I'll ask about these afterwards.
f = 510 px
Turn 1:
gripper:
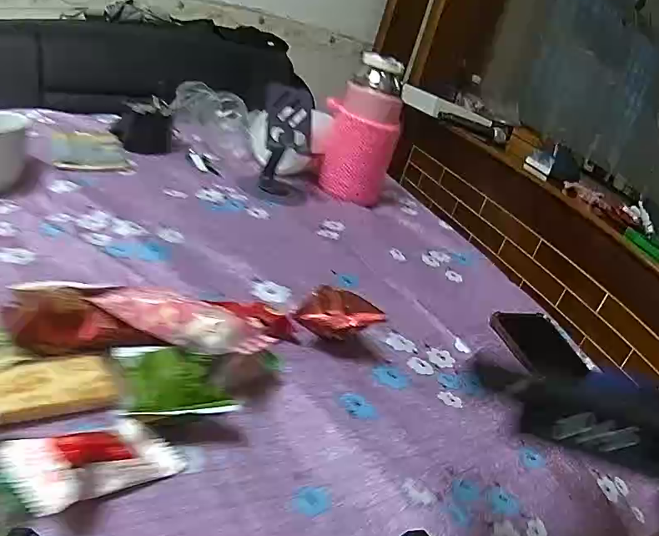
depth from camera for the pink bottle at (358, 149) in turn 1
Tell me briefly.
618 mm or so.
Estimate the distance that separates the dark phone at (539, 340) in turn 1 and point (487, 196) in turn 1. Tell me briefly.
Around 813 mm.
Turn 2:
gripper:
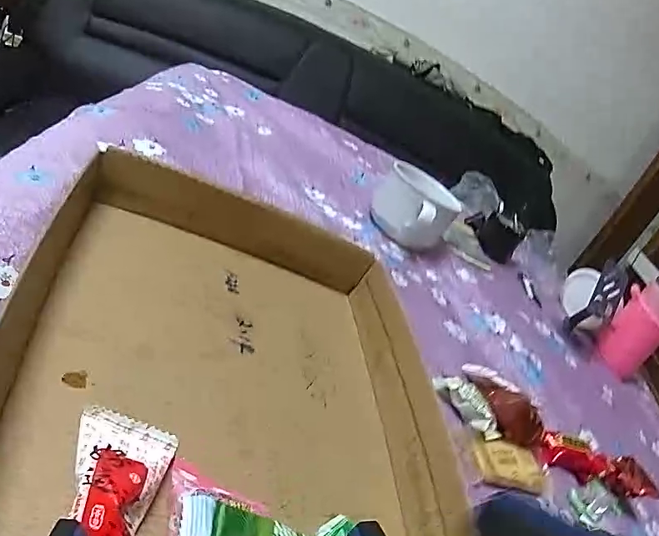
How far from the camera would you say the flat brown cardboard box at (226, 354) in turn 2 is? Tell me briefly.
Approximately 256 mm.
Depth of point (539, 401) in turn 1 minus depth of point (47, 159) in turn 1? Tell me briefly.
My estimate is -303 mm.
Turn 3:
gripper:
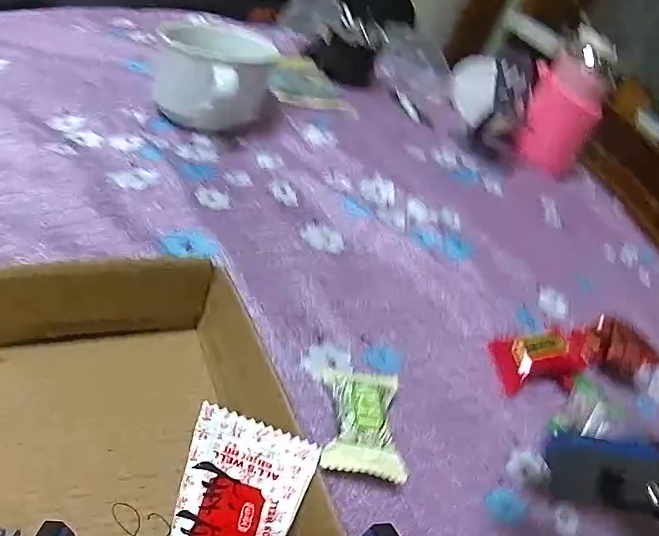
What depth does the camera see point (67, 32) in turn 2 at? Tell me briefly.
Roughly 1294 mm.
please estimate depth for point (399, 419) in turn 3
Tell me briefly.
It's about 227 mm away.
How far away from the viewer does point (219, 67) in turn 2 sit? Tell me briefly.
Estimated at 1443 mm.
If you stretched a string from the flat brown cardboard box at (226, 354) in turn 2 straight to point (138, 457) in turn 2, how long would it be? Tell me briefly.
Looks like 95 mm.
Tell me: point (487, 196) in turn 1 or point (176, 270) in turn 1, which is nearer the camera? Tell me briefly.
Point (176, 270) in turn 1 sits closer.
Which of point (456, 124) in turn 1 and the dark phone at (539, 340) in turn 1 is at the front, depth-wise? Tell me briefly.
Closer: the dark phone at (539, 340) in turn 1
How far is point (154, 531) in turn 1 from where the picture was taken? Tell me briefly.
183 mm from the camera.
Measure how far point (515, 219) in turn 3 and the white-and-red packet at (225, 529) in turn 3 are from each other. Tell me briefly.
Around 391 mm, point to point.
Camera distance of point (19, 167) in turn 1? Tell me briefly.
It's roughly 399 mm from the lens.
